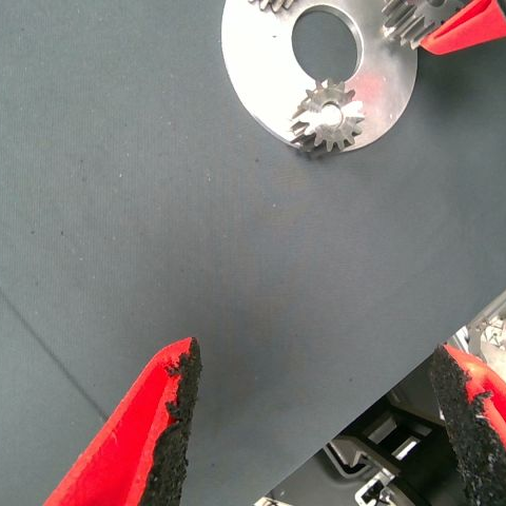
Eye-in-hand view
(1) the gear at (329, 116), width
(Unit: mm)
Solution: About 42 millimeters
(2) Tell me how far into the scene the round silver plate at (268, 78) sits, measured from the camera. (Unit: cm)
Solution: About 25.3 centimeters
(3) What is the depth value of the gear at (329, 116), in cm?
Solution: About 24.7 centimeters
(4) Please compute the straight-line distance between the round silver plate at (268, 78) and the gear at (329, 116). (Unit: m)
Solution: About 0.046 meters
